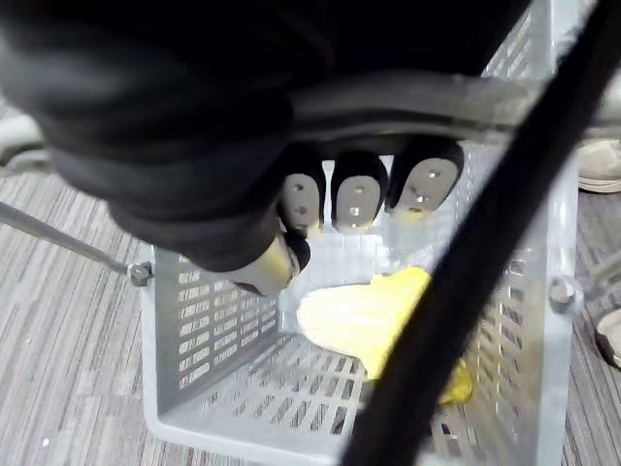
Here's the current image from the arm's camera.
For this image, determine the depth of the surface at <154, 448>.
1. 85.3 cm
2. 59.2 cm
Answer: 2. 59.2 cm
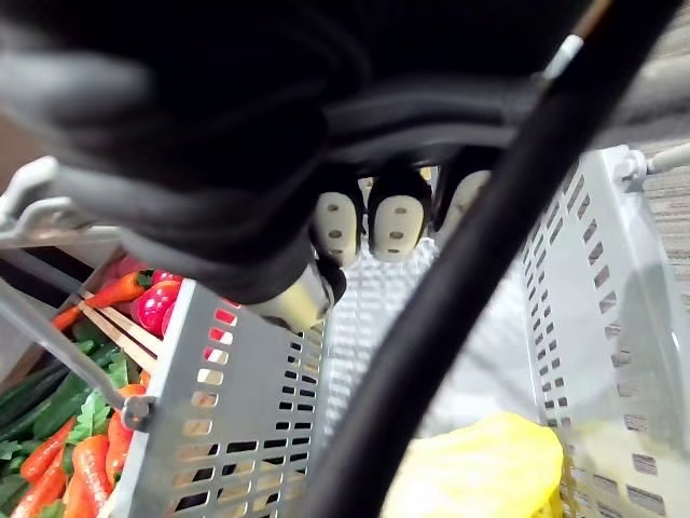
For this image, determine the depth of the surface at <443, 177>.
1. 25.9 cm
2. 15.3 cm
3. 43.6 cm
4. 9.1 cm
Answer: 4. 9.1 cm
